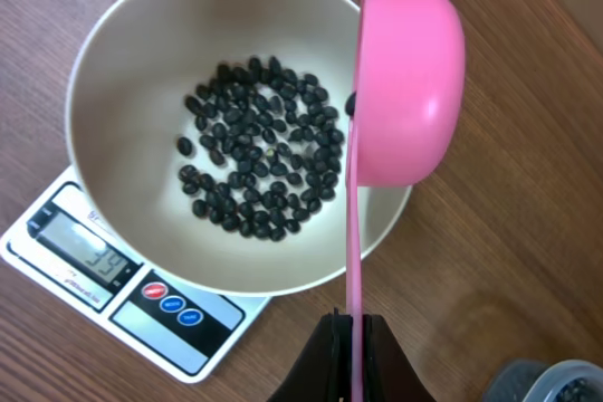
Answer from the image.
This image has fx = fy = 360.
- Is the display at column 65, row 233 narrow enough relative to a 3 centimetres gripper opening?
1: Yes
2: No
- 1
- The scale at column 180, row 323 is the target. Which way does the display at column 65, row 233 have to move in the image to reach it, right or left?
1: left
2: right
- 2
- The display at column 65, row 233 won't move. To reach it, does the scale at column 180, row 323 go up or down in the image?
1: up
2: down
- 1
